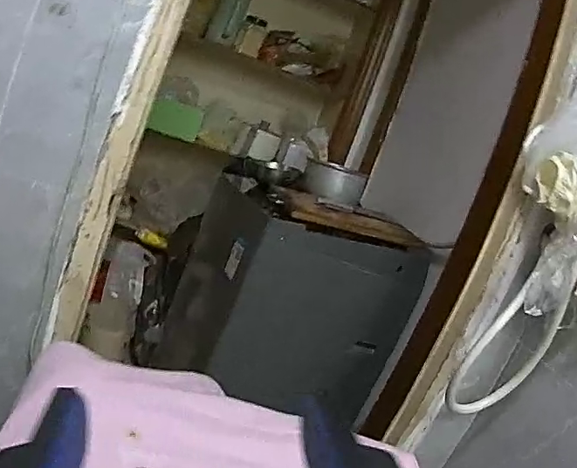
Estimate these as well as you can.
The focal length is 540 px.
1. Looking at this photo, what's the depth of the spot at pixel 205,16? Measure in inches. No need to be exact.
77 in
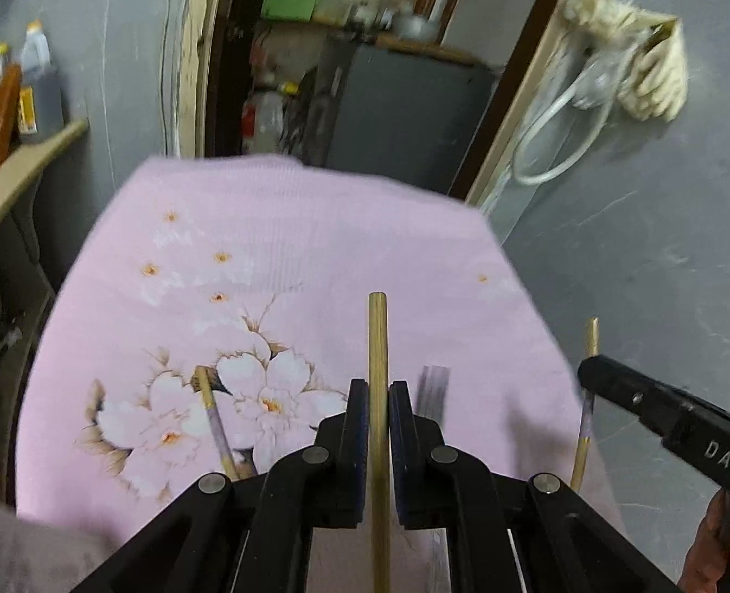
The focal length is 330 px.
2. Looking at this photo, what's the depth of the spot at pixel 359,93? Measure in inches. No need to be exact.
34 in
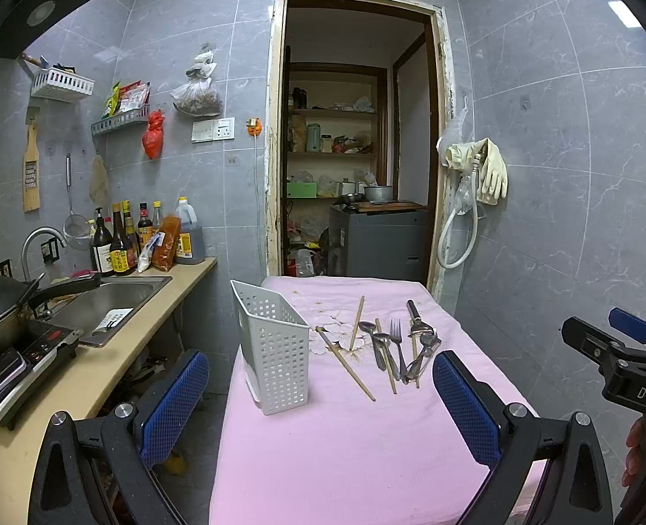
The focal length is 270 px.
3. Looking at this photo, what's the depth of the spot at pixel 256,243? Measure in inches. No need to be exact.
41 in
